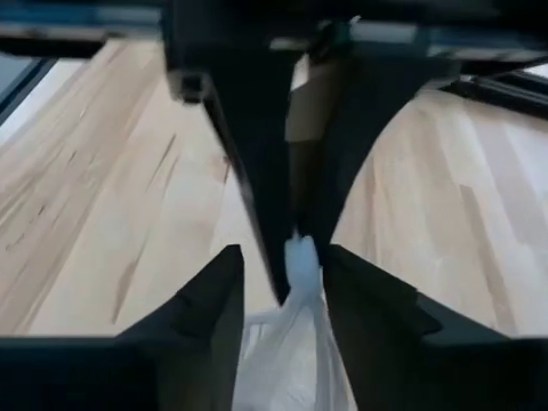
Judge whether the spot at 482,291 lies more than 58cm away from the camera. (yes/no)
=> no
